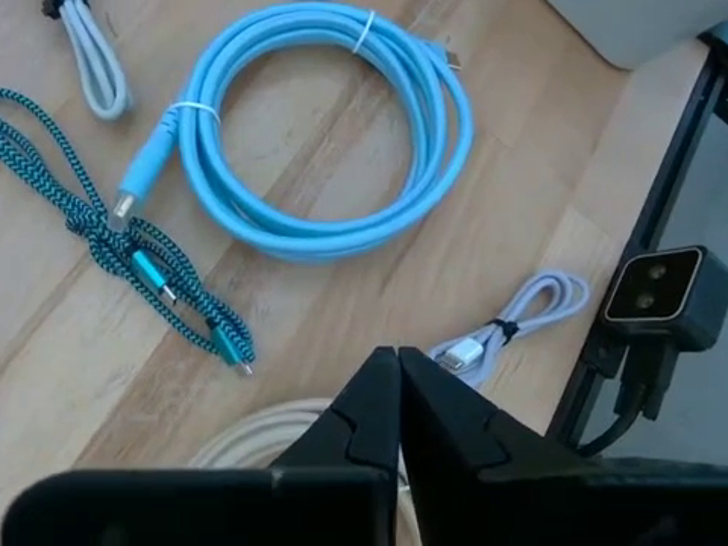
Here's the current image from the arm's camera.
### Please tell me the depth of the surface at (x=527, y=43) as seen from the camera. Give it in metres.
Depth: 0.300 metres.

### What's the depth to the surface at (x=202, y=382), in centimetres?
The camera is 20.9 centimetres from the surface at (x=202, y=382).

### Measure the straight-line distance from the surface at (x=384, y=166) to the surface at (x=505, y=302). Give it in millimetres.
Straight line: 96 millimetres.

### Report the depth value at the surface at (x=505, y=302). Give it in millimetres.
Approximately 262 millimetres.

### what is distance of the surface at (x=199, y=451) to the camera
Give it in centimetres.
I'd estimate 20.1 centimetres.

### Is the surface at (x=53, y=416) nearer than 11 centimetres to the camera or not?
No

